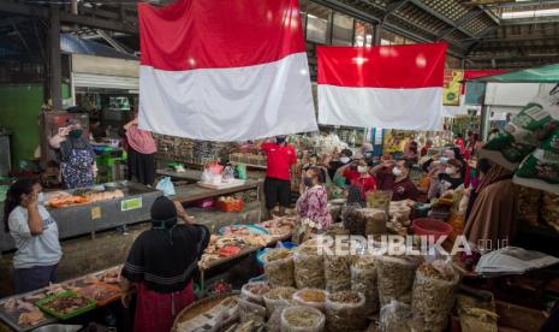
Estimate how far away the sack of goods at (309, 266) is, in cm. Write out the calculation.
Edge pixels: (309, 246), (309, 287)
Actual span ≈ 33.0 cm
Span in the image = 287 - 246 = 41 px
Focal length ≈ 390 px
Depth = focal length · actual span / span in the image = 390 · 33.0 / 41 = 313.9 cm
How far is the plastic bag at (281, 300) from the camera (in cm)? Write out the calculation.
Edge pixels: (266, 307), (296, 288)
Actual span ≈ 27.1 cm
Span in the image = √((296 - 266)² + (307 - 288)²) = 36 px
Depth = focal length · actual span / span in the image = 390 · 27.1 / 36 = 293.6 cm
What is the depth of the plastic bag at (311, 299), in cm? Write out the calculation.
Edge pixels: (293, 293), (325, 303)
Actual span ≈ 24.6 cm
Span in the image = √((325 - 293)² + (303 - 293)²) = 34 px
Depth = focal length · actual span / span in the image = 390 · 24.6 / 34 = 282.2 cm
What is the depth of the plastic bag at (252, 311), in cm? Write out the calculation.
Edge pixels: (239, 311), (265, 311)
Actual span ≈ 20.0 cm
Span in the image = 265 - 239 = 26 px
Depth = focal length · actual span / span in the image = 390 · 20.0 / 26 = 300.0 cm
